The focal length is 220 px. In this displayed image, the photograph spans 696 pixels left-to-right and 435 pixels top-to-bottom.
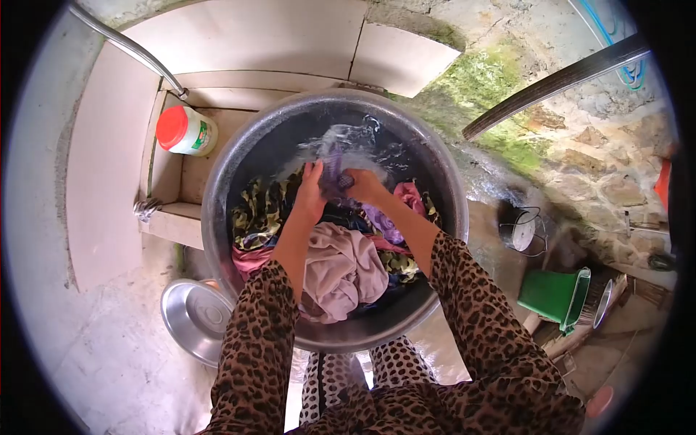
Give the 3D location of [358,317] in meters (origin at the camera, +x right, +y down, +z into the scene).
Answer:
(0.035, 0.337, 0.606)

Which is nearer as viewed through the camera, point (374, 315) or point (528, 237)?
point (374, 315)

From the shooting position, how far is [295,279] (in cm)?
33.5

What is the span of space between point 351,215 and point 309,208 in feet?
0.491

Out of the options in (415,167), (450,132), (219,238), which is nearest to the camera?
(219,238)

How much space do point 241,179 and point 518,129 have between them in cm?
97.6

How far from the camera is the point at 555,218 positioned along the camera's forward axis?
4.989ft

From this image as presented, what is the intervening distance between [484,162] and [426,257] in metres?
1.007

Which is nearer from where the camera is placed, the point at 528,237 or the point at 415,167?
the point at 415,167

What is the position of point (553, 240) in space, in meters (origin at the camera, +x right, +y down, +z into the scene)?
(2.000, 0.347, 1.425)

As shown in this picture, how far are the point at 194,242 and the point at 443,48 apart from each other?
929 mm

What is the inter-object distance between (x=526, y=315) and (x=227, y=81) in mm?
2583

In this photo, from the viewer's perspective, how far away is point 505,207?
1.162 m

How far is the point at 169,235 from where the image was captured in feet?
2.072

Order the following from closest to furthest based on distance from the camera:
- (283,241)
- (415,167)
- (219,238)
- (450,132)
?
(283,241) → (219,238) → (415,167) → (450,132)

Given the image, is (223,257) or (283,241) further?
(223,257)

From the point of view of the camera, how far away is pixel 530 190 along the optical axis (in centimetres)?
110.4

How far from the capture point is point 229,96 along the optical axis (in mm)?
696

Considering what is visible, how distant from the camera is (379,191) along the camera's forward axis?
45.0 cm

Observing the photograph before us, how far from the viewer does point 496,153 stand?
3.078 ft

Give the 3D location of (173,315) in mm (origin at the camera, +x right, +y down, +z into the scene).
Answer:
(-738, 475, 645)

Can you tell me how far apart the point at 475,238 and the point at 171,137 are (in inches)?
65.25

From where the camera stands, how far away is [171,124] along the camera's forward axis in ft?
1.847
